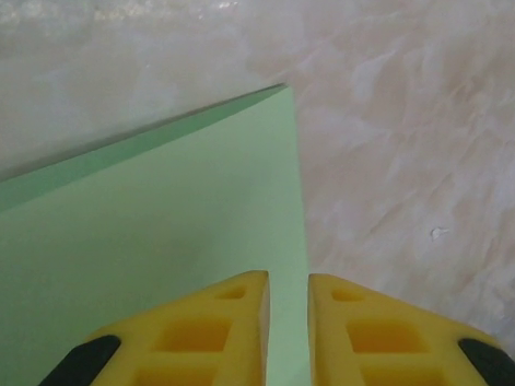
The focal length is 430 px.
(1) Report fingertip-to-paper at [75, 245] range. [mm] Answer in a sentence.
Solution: The separation between the fingertips and the paper measures 46 millimeters.
